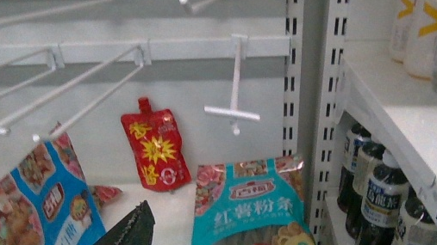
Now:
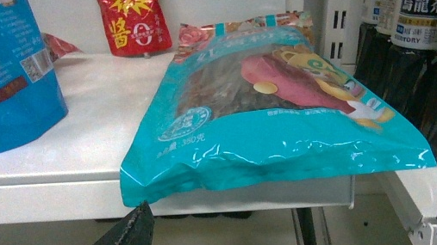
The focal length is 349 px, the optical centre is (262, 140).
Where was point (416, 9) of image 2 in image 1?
[377, 202]
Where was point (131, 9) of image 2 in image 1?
[159, 158]
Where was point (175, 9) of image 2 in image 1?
[193, 153]
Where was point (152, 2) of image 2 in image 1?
[175, 152]
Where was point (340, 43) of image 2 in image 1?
[327, 170]
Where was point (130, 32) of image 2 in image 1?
[159, 175]
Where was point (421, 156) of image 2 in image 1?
out of view
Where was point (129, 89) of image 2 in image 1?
[163, 243]
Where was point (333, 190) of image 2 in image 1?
out of view
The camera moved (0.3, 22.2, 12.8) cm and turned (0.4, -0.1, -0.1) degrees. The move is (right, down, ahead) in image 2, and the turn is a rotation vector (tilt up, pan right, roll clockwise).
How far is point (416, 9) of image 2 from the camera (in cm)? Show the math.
Same point in image 1: (377, 202)
Lens distortion: small
Corrected for the turn = (377, 202) rotated by (-0.4, 0.1, 0.1) degrees = (378, 205)
Shift in y = 205 - 9 = 196 px
Pixels from centre = 205 - 140 = 65 px
Depth = (focal length * move down - pixels from centre * move ahead) / shift = (349 * 22.2 - 65 * 12.8) / 196 = (7747.8 - 832) / 196 = 6915.8 / 196 = 35.3 cm
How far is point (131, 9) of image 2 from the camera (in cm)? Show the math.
Same point in image 1: (159, 158)
Lens distortion: small
Corrected for the turn = (159, 158) rotated by (-0.4, 0.1, 0.1) degrees = (160, 160)
Shift in y = 160 - 9 = 151 px
Pixels from centre = 160 - 140 = 20 px
Depth = (focal length * move down - pixels from centre * move ahead) / shift = (349 * 22.2 - 20 * 12.8) / 151 = (7747.8 - 256) / 151 = 7491.8 / 151 = 49.6 cm
